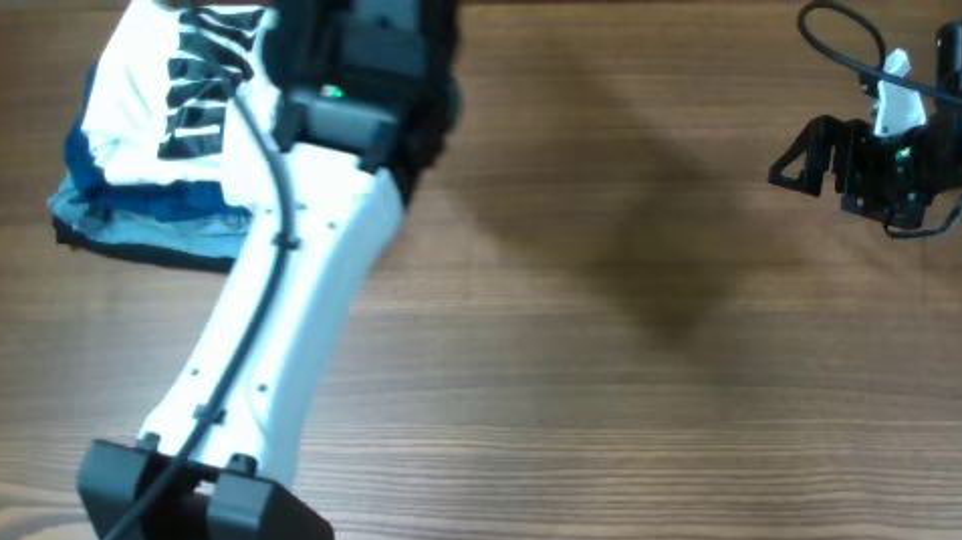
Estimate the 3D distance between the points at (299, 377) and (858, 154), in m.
0.54
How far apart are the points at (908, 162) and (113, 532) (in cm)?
63.6
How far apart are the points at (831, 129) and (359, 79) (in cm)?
44.8
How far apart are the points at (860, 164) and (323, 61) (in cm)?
44.6
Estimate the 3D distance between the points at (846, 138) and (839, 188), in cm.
4.5
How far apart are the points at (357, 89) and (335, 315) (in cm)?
12.7
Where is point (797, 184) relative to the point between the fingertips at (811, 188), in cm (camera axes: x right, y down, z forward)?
-3.1, 1.2, -8.1
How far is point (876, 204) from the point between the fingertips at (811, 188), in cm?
9.0
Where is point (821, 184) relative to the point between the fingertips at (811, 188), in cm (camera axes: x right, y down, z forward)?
-1.1, 1.4, -9.1
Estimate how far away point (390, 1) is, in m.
0.52
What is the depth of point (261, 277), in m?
0.46
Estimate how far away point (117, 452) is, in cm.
42.2
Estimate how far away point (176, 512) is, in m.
0.47
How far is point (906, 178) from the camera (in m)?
0.77
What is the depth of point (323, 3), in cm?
61.5
